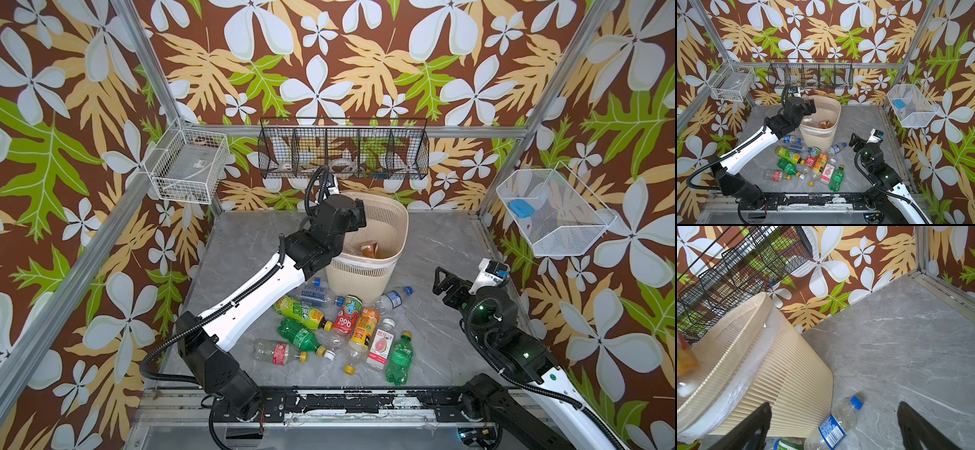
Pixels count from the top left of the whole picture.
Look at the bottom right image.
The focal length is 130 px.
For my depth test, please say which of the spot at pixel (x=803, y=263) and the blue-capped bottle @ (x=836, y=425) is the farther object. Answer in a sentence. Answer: When the spot at pixel (x=803, y=263) and the blue-capped bottle @ (x=836, y=425) are compared by camera distance, the farther is the spot at pixel (x=803, y=263).
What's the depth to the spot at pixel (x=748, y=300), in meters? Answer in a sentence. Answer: From where the picture was taken, the spot at pixel (x=748, y=300) is about 0.310 meters away.
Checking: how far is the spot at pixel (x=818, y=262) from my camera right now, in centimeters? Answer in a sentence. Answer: Measured from the camera, the spot at pixel (x=818, y=262) is 50.2 centimeters away.
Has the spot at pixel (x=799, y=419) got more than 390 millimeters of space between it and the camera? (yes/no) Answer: No.
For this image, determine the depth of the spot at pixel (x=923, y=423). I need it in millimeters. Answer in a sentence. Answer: From where the picture was taken, the spot at pixel (x=923, y=423) is about 65 millimeters away.
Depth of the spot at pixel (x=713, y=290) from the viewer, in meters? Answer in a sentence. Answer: The spot at pixel (x=713, y=290) has a depth from the camera of 0.536 meters.
